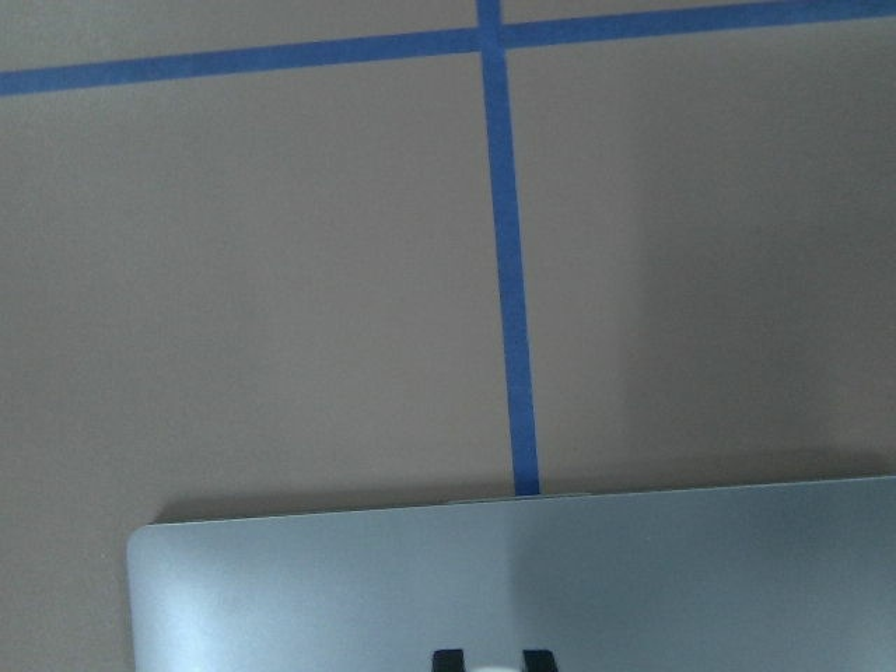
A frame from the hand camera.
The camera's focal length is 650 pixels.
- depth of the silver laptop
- 9.7 inches
